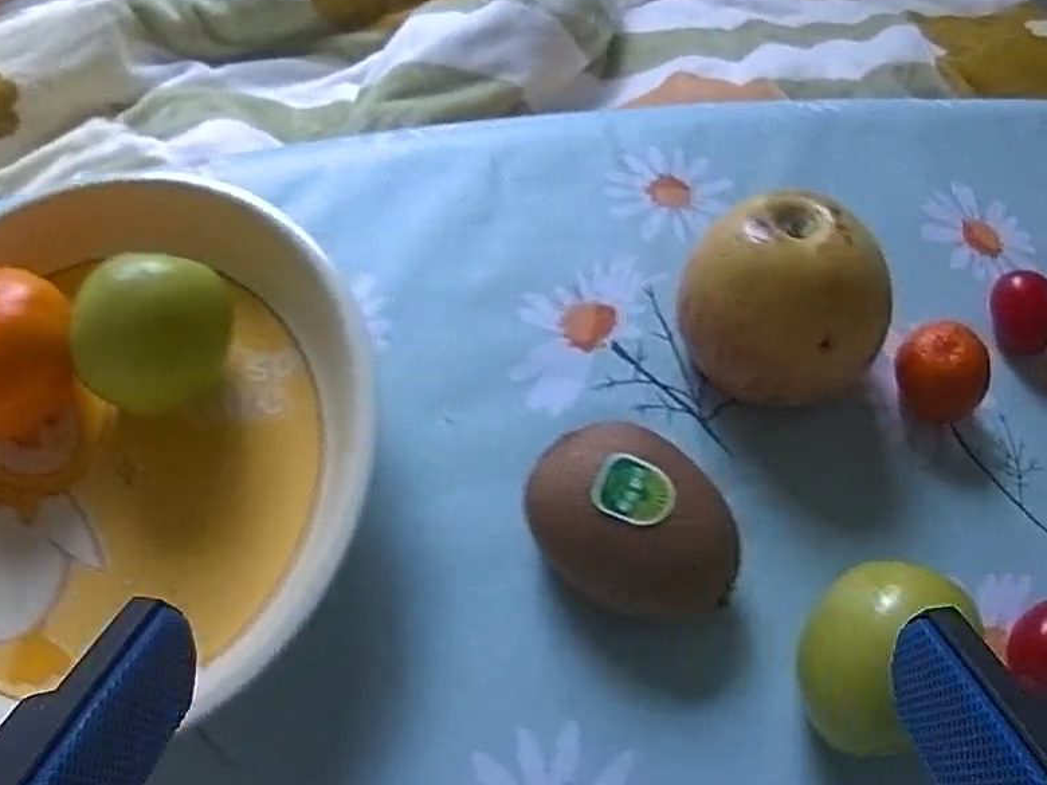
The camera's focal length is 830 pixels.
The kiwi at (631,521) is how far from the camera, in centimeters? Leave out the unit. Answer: 21.4
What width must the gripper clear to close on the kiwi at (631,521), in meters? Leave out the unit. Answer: 0.064
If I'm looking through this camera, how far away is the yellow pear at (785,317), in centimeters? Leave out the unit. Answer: 23.8
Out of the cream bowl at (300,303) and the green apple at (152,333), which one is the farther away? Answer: cream bowl
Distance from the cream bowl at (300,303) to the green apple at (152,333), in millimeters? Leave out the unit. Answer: 54
